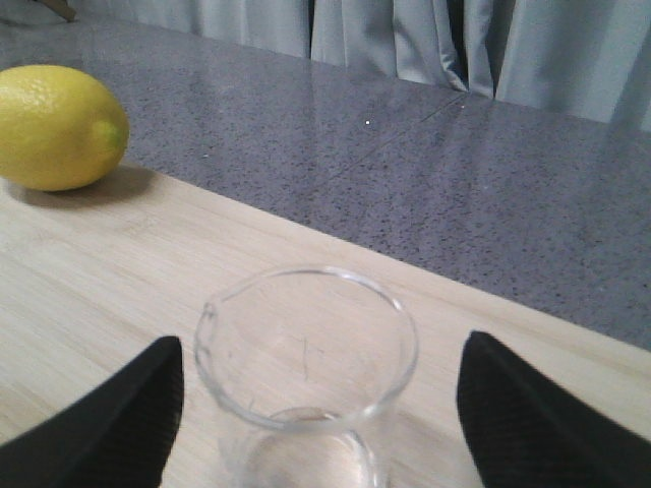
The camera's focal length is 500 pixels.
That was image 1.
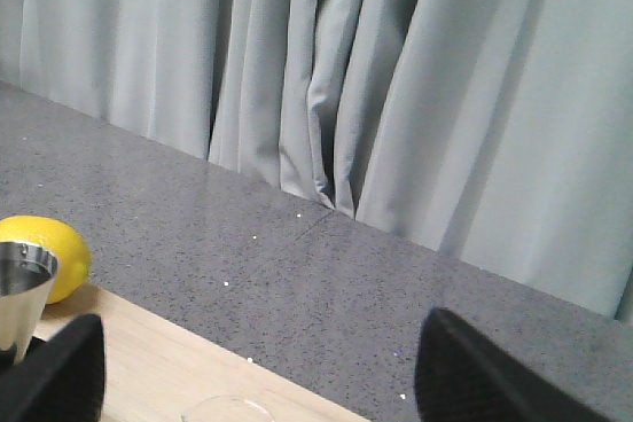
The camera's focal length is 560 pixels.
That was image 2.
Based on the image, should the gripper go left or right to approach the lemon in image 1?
left

